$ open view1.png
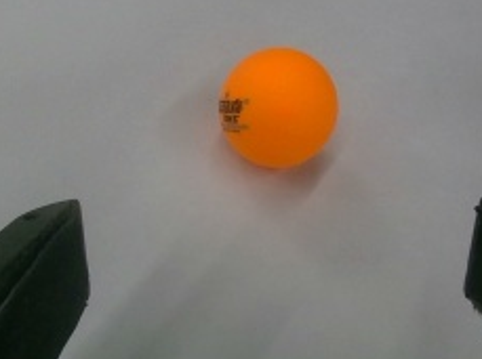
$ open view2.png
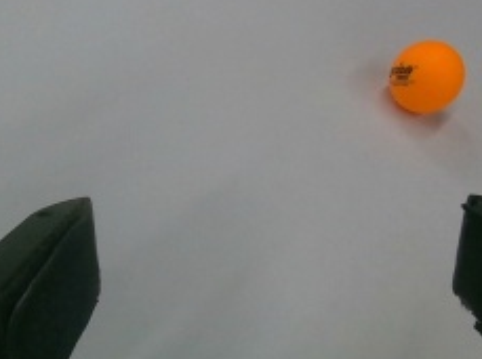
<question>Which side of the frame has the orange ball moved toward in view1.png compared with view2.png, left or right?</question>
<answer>Left.</answer>
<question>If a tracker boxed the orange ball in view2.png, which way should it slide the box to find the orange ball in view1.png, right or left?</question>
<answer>Left.</answer>
